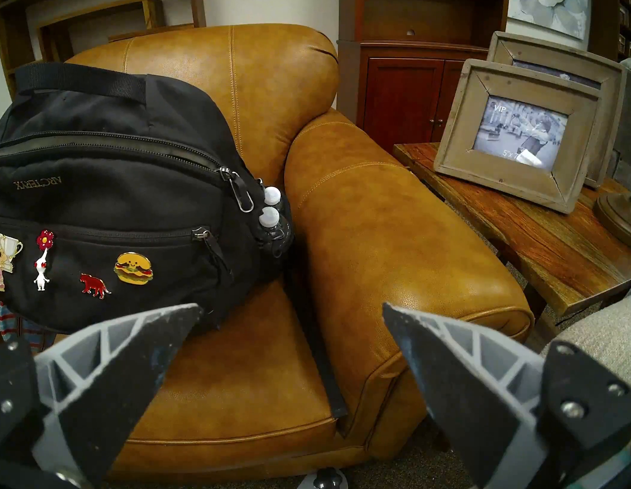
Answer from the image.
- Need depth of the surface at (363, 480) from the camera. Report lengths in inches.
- 26.3 inches.
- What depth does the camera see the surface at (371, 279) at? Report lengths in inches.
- About 14.1 inches.
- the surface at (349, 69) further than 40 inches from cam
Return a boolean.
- true
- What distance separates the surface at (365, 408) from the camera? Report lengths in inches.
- 14.7 inches from the camera.
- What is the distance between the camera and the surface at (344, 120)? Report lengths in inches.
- Looks like 32.5 inches.
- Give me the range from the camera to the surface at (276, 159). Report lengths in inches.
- Around 30.1 inches.
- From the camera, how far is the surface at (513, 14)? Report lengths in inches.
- Looks like 61.7 inches.
